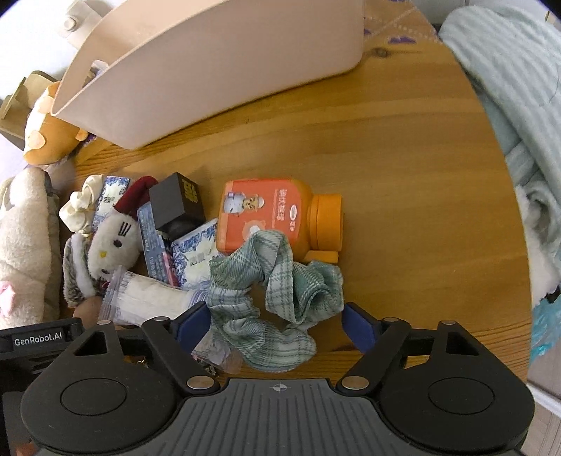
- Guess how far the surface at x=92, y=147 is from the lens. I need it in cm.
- Around 29.7 cm
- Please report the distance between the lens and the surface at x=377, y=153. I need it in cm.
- Around 19.3 cm
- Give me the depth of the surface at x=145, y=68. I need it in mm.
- Around 162 mm
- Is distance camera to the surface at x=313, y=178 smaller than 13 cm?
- No
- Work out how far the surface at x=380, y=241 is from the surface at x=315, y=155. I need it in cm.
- Around 8.5 cm
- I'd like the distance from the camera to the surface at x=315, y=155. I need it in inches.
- Around 8.0 in
